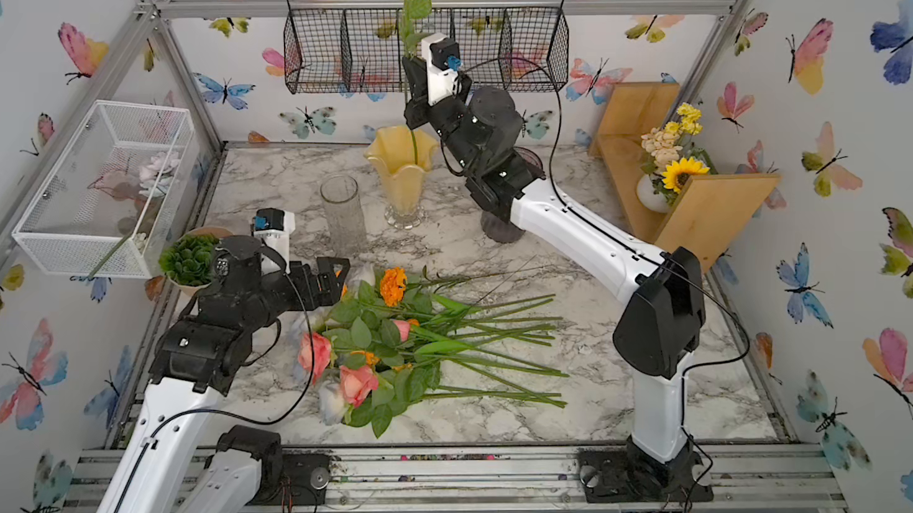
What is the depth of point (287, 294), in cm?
62.4
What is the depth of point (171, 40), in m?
1.009
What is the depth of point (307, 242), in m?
1.047
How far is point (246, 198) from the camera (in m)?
1.131
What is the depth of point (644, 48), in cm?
104.3
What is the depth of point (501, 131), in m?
0.567
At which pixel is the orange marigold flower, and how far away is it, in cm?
(393, 282), 88.0 cm
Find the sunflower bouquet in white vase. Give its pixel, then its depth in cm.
(669, 166), 83.6 cm
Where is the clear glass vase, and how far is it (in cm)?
(340, 192), 95.5 cm
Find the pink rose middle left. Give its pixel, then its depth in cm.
(317, 351), 76.8 cm
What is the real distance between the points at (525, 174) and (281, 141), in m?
0.829
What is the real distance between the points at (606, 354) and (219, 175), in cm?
96.9
